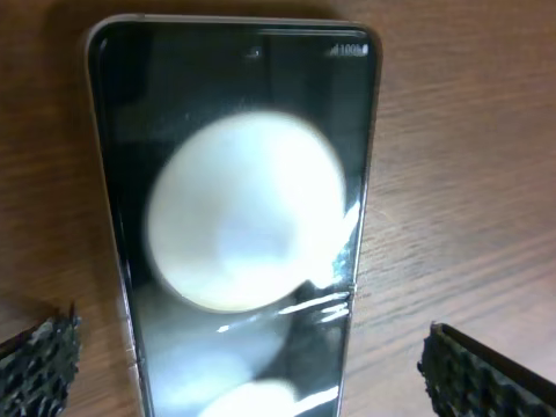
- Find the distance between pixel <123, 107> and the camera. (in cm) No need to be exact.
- 8 cm
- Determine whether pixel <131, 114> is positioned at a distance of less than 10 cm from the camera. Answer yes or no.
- Yes
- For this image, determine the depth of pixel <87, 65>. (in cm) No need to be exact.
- 7 cm
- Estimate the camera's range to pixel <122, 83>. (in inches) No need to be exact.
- 3 in
